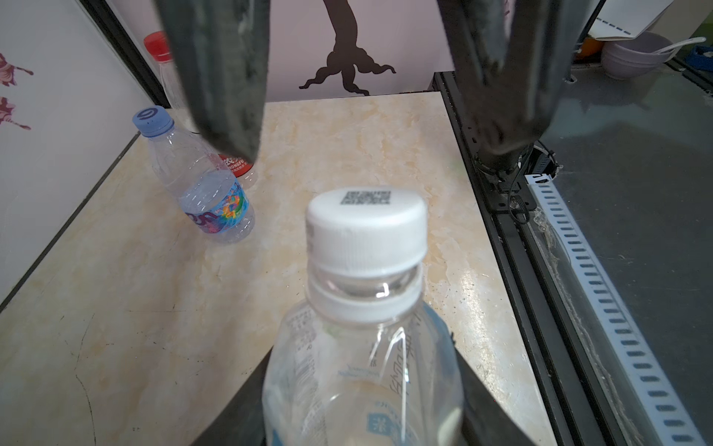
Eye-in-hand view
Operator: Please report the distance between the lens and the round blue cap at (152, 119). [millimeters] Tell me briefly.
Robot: Looks like 252 mm.
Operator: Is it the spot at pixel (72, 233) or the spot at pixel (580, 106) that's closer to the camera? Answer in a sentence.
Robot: That would be the spot at pixel (72, 233).
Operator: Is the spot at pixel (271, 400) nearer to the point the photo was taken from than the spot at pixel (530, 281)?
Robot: yes
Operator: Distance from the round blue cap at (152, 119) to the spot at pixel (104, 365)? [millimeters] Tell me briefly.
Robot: Straight line: 286 mm.
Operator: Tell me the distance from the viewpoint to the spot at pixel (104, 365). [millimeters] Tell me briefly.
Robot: Close to 303 mm.
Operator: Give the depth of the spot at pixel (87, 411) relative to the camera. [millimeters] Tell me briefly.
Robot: 278 mm from the camera.
